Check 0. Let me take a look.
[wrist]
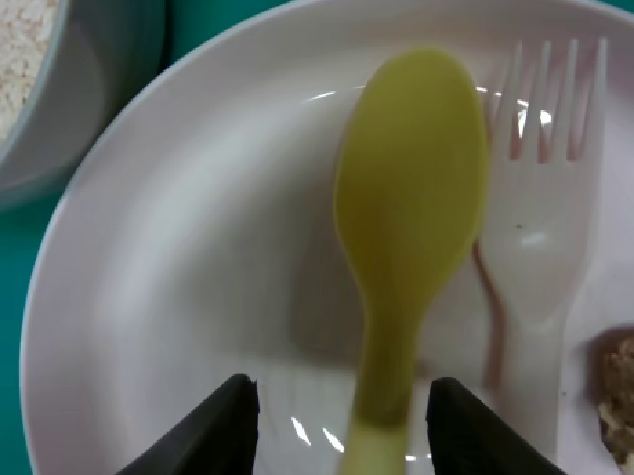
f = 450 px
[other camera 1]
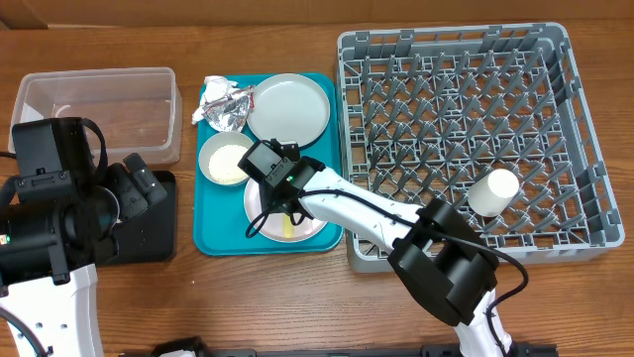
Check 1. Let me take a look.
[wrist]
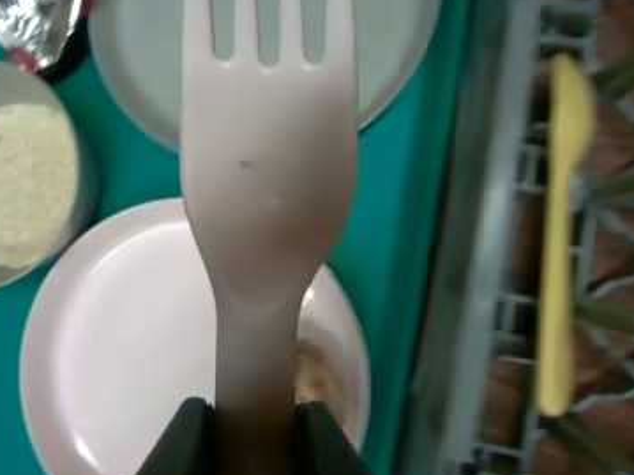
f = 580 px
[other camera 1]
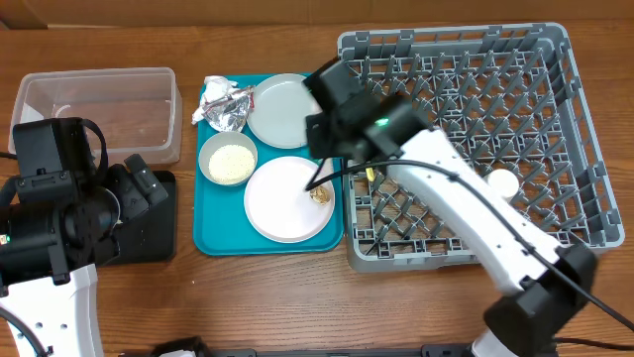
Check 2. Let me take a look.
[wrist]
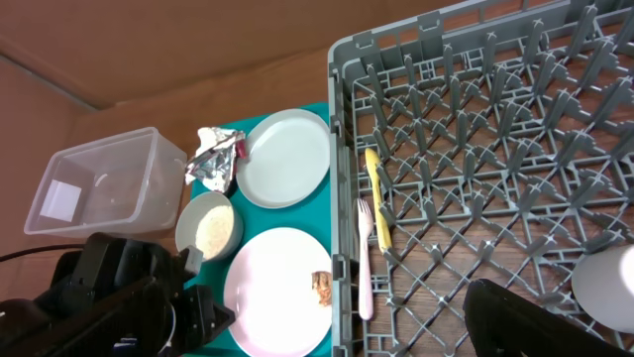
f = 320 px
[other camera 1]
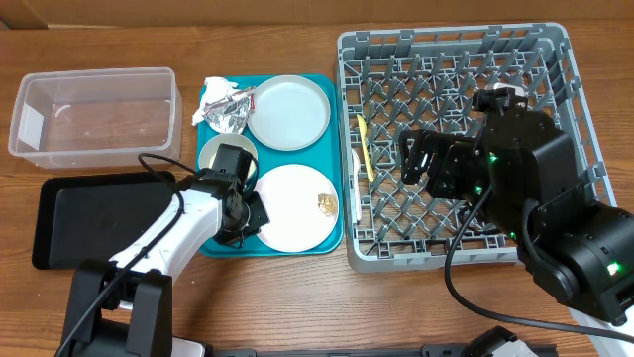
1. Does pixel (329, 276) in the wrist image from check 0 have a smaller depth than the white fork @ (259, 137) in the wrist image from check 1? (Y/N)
N
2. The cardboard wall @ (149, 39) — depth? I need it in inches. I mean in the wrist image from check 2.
26
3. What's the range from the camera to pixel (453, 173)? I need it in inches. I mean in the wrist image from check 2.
17
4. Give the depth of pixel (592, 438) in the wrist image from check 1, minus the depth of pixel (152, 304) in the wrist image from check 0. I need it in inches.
5
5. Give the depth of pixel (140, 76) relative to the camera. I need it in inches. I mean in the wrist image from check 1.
12
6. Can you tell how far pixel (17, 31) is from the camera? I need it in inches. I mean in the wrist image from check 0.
4
